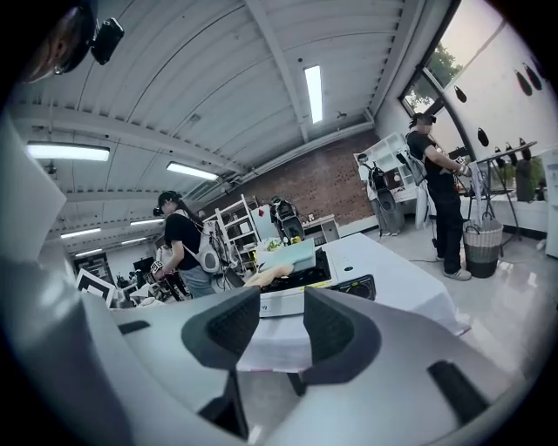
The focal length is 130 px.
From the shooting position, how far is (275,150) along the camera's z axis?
3.500m

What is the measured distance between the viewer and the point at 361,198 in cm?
309.6

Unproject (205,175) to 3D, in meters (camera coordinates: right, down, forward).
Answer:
(-1.710, -1.074, 2.637)

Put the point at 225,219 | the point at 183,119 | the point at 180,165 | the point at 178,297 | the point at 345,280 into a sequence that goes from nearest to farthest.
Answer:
the point at 345,280
the point at 183,119
the point at 180,165
the point at 178,297
the point at 225,219

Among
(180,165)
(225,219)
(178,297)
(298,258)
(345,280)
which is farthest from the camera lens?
(225,219)

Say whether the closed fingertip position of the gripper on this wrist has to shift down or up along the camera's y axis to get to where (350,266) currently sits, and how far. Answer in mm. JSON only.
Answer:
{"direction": "down", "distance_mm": 60}

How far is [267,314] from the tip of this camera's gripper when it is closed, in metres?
0.292

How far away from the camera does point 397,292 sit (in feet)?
0.760

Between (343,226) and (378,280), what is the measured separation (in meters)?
3.319

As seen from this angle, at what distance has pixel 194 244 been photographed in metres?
0.919

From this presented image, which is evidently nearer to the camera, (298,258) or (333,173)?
(298,258)

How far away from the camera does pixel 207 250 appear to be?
0.949 meters

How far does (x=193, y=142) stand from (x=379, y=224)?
4.165 metres

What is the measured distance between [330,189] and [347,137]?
1576 millimetres

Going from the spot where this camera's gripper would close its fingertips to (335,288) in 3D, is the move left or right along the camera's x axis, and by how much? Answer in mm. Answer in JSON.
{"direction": "right", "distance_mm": 125}

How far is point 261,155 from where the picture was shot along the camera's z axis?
11.595 feet

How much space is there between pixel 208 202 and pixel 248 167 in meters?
2.045

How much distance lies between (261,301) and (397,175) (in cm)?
343.5

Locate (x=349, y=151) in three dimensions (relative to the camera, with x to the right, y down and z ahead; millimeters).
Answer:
(1813, -1932, 3051)

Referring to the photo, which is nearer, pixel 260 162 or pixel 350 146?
pixel 350 146

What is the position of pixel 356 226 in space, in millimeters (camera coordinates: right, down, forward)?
(1977, 76, 3221)

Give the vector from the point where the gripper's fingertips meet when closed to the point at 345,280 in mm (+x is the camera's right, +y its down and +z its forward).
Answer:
(149, 73, 156)

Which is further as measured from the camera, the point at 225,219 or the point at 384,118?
the point at 225,219

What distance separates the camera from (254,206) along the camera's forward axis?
158.03 inches

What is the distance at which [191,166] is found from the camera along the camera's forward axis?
218.9cm

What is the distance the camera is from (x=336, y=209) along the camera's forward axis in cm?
333.6

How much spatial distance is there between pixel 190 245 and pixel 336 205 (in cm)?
331.4
